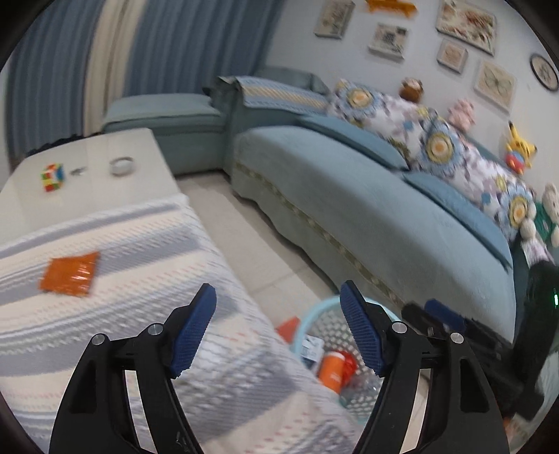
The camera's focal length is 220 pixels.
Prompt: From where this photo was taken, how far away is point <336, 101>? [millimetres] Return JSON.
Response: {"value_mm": 1141}

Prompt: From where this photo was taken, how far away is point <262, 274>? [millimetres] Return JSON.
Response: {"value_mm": 810}

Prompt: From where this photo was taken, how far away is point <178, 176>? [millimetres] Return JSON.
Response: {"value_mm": 1194}

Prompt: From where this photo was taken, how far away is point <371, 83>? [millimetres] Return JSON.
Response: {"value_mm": 1183}

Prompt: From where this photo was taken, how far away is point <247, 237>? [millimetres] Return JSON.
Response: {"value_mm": 946}

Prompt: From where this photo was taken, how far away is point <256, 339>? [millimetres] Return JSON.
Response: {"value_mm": 228}

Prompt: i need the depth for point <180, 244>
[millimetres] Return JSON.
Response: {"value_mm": 313}

